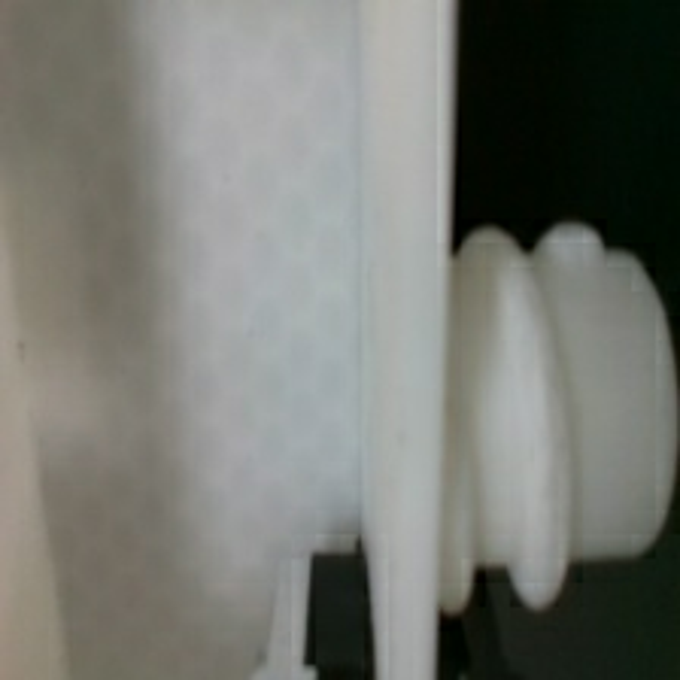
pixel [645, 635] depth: 10.5 cm
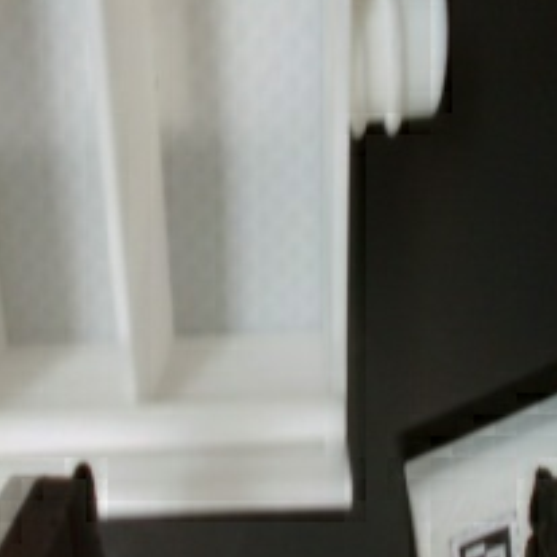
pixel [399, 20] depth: 11.2 cm
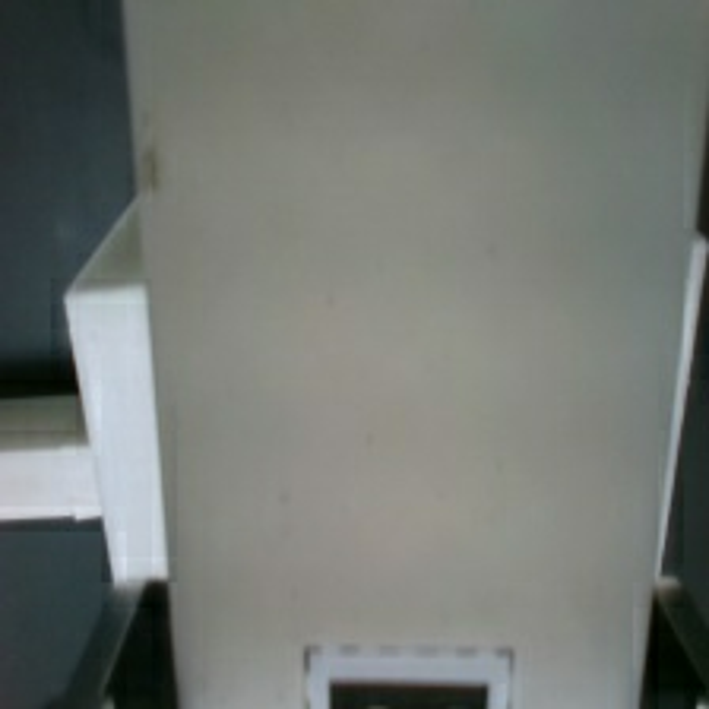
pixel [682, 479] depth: 26.8 cm
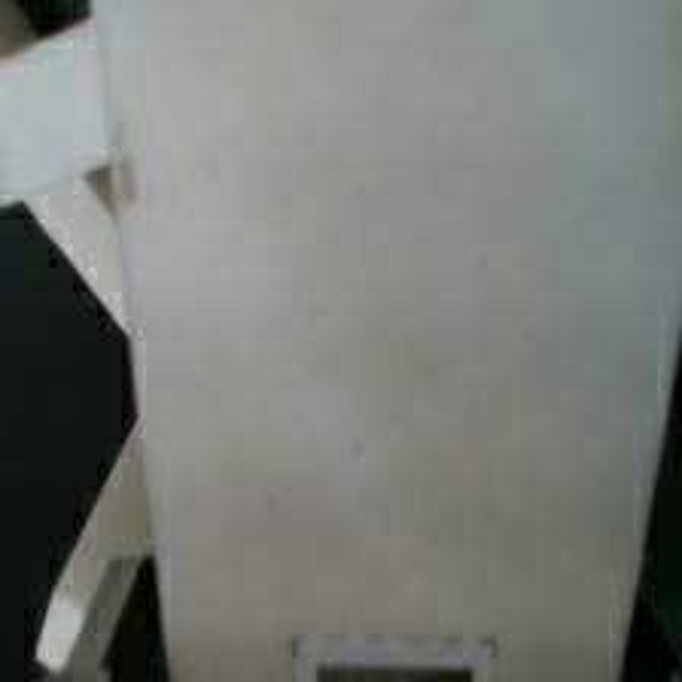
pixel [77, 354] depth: 23.0 cm
